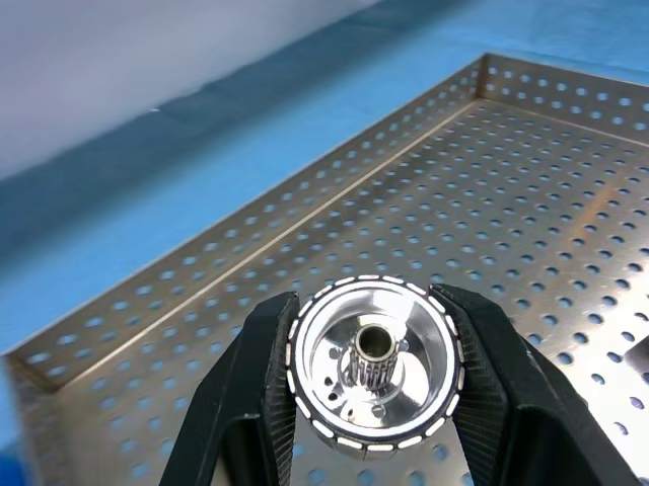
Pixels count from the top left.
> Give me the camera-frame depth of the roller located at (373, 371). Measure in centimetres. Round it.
8 centimetres from the camera.
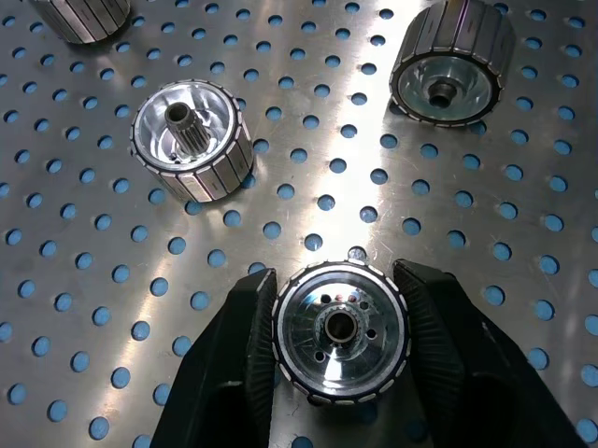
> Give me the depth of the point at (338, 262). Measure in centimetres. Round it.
10 centimetres from the camera.
